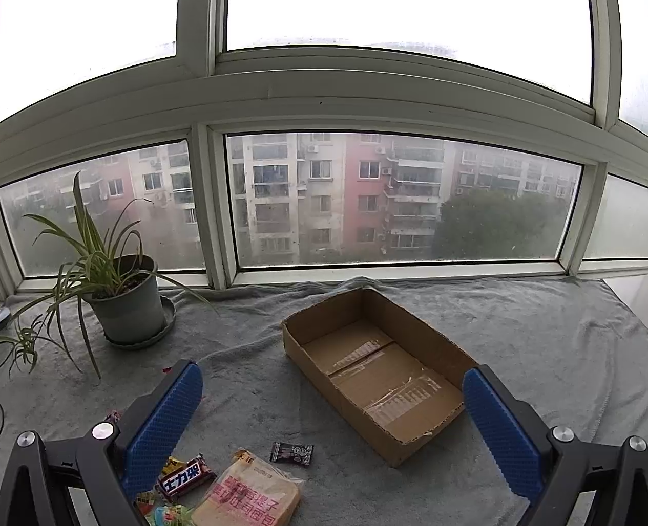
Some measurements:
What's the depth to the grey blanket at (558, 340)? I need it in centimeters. 46.5 cm
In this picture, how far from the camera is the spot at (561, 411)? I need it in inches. 13.0 in
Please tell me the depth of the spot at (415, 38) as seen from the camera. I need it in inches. 17.7 in
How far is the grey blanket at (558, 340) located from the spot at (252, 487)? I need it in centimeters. 56.7 cm
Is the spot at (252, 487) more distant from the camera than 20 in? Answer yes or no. no
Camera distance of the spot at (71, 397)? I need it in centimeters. 34.4 cm
